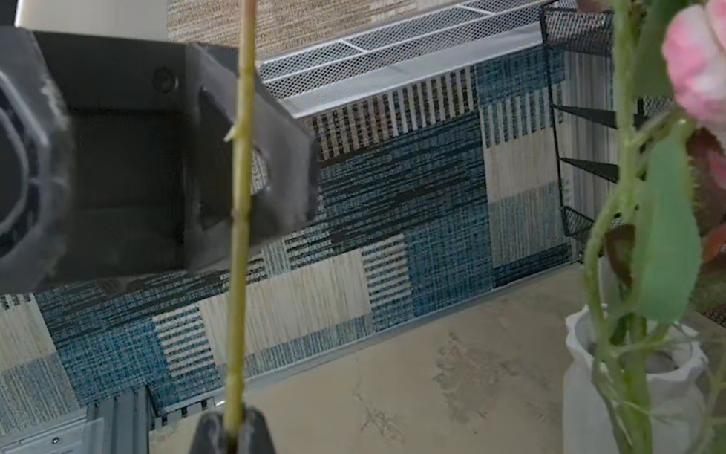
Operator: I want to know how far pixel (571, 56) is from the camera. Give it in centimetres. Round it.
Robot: 80
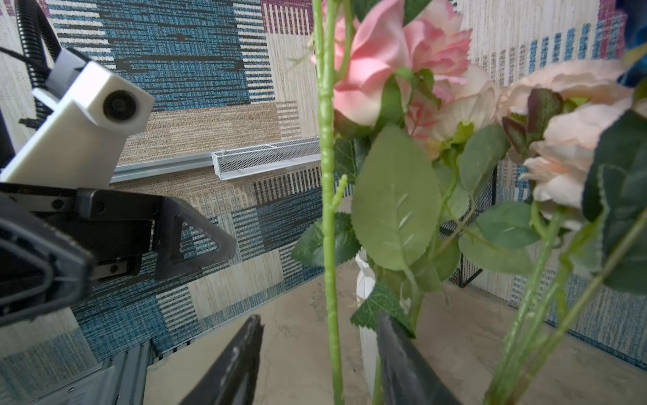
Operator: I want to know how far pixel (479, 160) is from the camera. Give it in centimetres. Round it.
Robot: 16
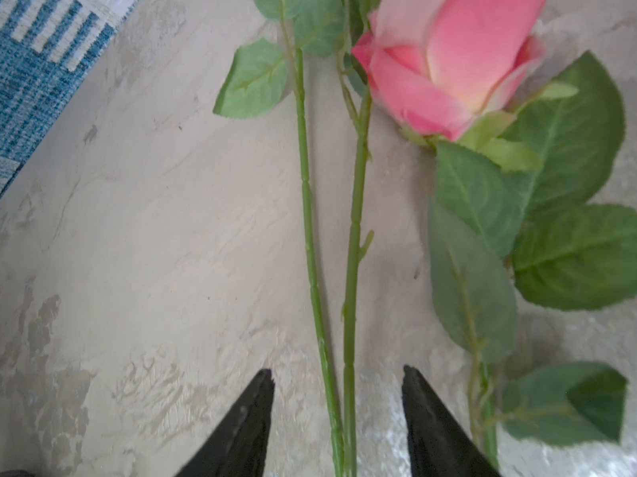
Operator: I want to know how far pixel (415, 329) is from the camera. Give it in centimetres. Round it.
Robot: 13
